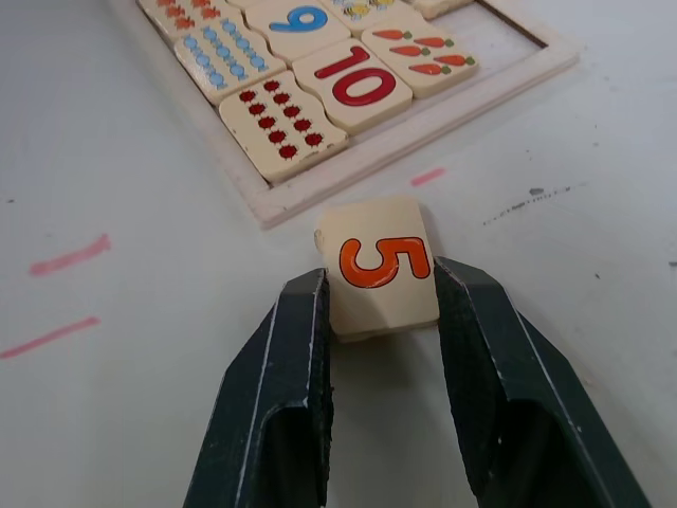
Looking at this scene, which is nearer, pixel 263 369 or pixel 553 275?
pixel 263 369

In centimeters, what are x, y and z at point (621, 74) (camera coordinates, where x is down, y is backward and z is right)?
(-6.0, -14.0, 9.6)

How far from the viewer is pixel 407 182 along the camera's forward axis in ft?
0.392

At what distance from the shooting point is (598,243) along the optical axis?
0.361 feet

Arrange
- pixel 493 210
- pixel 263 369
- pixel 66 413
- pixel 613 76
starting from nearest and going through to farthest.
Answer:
pixel 263 369
pixel 66 413
pixel 493 210
pixel 613 76

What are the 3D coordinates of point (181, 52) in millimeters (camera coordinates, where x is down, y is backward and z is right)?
(-69, -142, -54)

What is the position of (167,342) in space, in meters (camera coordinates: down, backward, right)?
(0.022, -0.098, -0.041)

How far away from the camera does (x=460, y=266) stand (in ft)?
0.311

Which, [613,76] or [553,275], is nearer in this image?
[553,275]

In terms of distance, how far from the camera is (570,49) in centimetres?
14.5

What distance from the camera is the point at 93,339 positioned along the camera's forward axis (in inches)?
3.90

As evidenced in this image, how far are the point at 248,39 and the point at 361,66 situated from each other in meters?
0.042

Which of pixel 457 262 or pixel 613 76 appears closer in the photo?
pixel 457 262

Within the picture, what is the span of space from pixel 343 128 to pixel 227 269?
55mm

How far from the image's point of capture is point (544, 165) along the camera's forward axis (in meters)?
0.123

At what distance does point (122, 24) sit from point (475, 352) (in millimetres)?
171

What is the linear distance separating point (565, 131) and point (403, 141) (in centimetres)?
5.2

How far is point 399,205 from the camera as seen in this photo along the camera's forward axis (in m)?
0.111

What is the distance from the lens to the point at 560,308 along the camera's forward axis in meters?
0.101

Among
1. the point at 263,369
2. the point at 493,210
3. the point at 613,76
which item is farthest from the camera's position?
the point at 613,76

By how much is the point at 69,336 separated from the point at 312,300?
0.207 feet

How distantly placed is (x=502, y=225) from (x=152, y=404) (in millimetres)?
98

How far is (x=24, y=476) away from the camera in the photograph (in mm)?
85
